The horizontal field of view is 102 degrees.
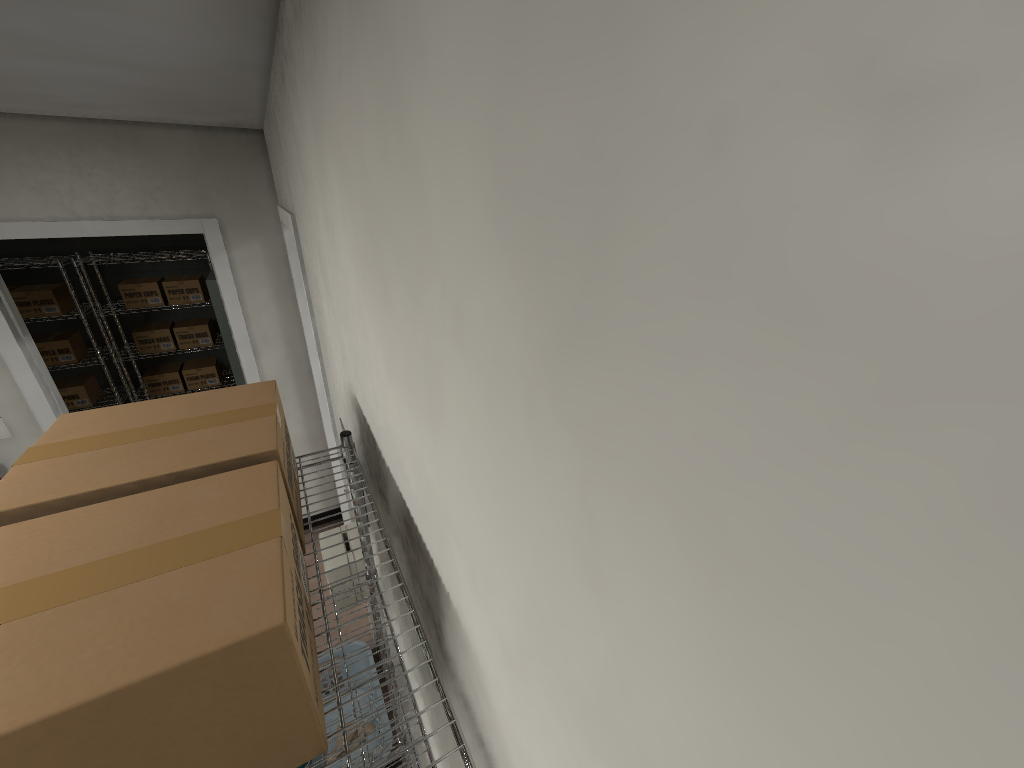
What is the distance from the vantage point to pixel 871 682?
0.090 meters

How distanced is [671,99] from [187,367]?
4.907 meters

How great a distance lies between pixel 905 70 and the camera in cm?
6.7

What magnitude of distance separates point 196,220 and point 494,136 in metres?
2.630

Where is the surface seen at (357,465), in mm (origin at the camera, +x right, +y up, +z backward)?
(-340, -180, -918)

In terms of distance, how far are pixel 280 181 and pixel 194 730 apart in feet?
6.199

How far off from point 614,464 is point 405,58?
0.269 meters

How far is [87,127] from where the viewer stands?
1.846 m

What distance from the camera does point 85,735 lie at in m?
0.299

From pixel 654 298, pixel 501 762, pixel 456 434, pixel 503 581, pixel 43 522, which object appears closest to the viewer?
pixel 654 298

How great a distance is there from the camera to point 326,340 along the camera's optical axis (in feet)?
4.055

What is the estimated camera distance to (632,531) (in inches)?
5.97

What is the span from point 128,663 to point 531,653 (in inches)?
12.05

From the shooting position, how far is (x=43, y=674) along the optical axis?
305mm

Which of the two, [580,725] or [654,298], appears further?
[580,725]

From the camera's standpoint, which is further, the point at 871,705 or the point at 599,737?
the point at 599,737

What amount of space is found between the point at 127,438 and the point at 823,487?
794 millimetres

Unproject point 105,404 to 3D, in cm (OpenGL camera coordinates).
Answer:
(-390.6, -19.7, -400.5)

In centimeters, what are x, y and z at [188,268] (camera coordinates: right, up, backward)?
(-305.0, 108.9, -392.9)

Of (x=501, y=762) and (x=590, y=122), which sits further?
(x=501, y=762)

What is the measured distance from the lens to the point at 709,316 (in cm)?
10.7

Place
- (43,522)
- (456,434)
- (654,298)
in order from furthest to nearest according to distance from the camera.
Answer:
(43,522)
(456,434)
(654,298)

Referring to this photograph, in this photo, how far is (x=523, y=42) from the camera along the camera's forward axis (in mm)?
151
